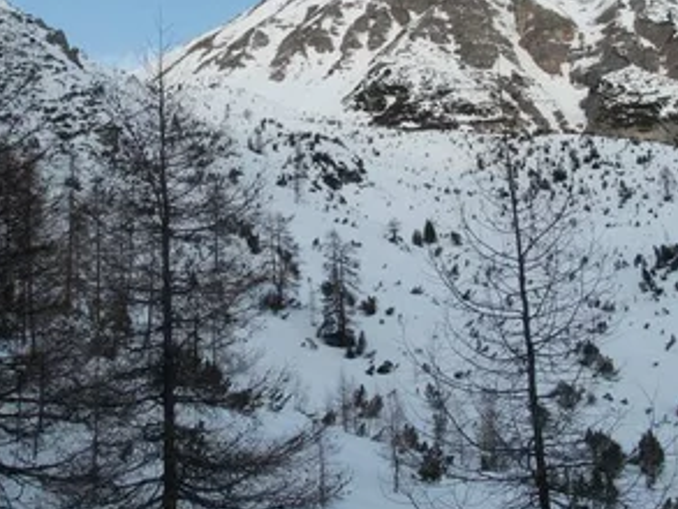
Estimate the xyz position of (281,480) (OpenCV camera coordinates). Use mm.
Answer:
(-669, 2602, 9839)

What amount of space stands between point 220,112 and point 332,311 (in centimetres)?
3611

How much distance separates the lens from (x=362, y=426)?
95.6 ft

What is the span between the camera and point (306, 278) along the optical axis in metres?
41.2

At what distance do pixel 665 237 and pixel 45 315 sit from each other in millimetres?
41212

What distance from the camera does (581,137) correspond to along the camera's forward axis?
69316 millimetres

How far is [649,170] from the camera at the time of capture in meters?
58.2

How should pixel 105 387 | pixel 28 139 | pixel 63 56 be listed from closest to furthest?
pixel 105 387, pixel 28 139, pixel 63 56

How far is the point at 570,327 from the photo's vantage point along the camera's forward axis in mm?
8537

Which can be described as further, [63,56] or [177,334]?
[63,56]

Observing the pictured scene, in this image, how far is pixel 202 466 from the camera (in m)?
8.83

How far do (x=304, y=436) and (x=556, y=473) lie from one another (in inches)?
104

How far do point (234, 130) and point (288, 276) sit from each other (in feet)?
69.8

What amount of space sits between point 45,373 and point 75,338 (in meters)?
0.53

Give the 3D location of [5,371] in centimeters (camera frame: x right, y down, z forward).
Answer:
(-401, 139, 1011)

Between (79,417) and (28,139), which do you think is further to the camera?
(28,139)

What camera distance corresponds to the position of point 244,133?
61.3 metres

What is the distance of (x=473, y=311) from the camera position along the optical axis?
863 centimetres

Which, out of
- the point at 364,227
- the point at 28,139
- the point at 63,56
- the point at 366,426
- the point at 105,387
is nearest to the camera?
the point at 105,387

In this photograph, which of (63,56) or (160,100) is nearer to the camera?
(160,100)

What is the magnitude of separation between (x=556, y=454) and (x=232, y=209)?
176 inches

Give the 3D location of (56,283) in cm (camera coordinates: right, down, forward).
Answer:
(-345, 34, 1018)

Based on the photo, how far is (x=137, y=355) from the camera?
9.40 m
